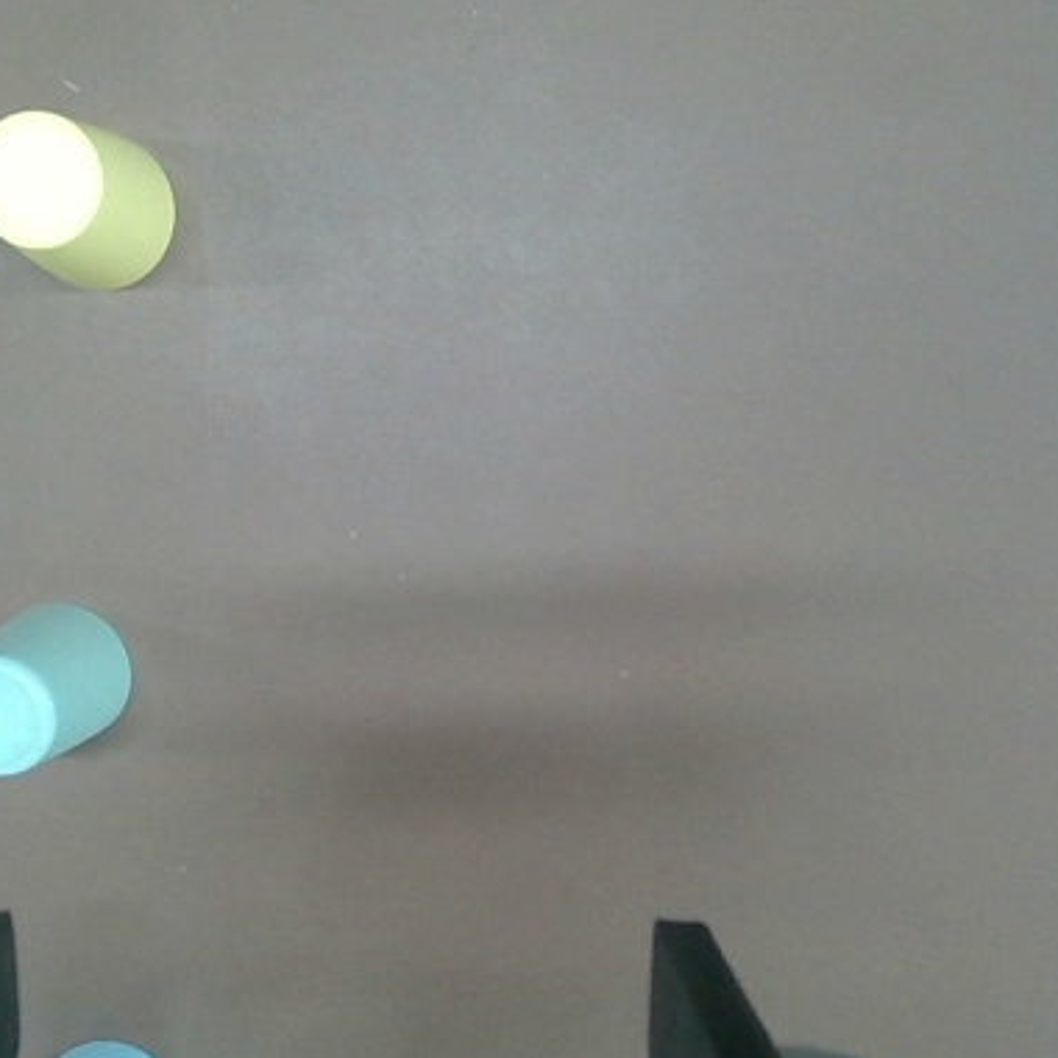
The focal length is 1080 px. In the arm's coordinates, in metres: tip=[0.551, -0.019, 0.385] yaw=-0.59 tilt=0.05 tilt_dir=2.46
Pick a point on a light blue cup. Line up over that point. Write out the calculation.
Light blue cup: pixel (48, 680)
Spot straight below the gripper: (427, 585)
Offset right in the image ≈ -0.170 m
Offset up in the image ≈ -0.032 m
Image right, in the arm's axes = (cos(yaw), sin(yaw)) = (cos(-0.59), sin(-0.59)) = (0.831, -0.556)
Image up, in the arm's axes = (-sin(yaw), cos(yaw)) = (0.556, 0.831)
Move = offset right × image right + offset up × image up = -0.170 × (0.831, -0.556) + (-0.032) × (0.556, 0.831) = (-0.159, 0.068) m
Goal = tip + move = (0.551, -0.019) + (-0.159, 0.068) = (0.392, 0.049) m
Length of the move = √((-0.159)² + 0.068²) = 0.173 m
Lined up to begin with (within 0.02 m)? 0.173 ≥ 0.02, so no
